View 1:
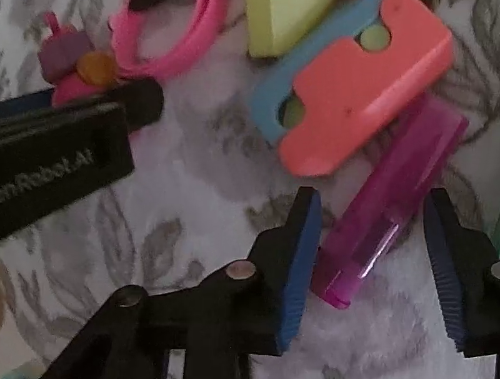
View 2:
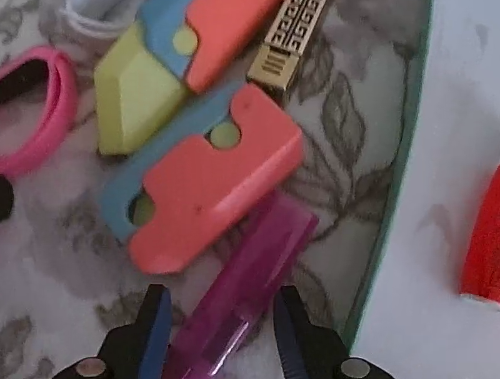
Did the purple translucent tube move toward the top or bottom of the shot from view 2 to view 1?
Top
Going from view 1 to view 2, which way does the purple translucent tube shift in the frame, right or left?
Left
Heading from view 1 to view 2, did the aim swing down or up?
Up
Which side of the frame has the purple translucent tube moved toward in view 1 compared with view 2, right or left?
Right
